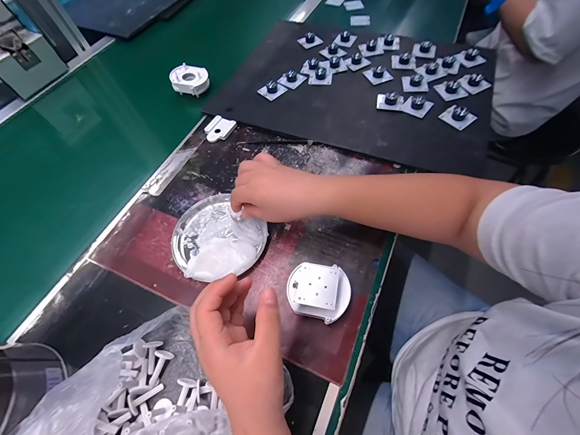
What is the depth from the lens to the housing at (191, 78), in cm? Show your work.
Edge pixels: (169, 80), (209, 80)
Actual size parallel to the image plane ≈ 8.0 cm
Size in pixels = 209 - 169 = 40 px
Focal length ≈ 260 px
Depth = focal length * actual size / size in pixels = 260 * 8.0 / 40 = 52.0 cm
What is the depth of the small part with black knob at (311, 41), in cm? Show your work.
Edge pixels: (297, 40), (323, 41)
Actual size parallel to the image plane ≈ 5.8 cm
Size in pixels = sqrt((323 - 297)^2 + (41 - 40)^2) = 26 px
Depth = focal length * actual size / size in pixels = 260 * 5.8 / 26 = 58.0 cm
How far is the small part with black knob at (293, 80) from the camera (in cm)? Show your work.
Edge pixels: (276, 80), (306, 77)
Actual size parallel to the image plane ≈ 5.9 cm
Size in pixels = sqrt((306 - 276)^2 + (80 - 77)^2) = 30 px
Depth = focal length * actual size / size in pixels = 260 * 5.9 / 30 = 51.1 cm
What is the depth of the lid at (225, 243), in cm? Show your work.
Edge pixels: (171, 237), (267, 237)
Actual size parallel to the image plane ≈ 13.0 cm
Size in pixels = 267 - 171 = 96 px
Depth = focal length * actual size / size in pixels = 260 * 13.0 / 96 = 35.2 cm
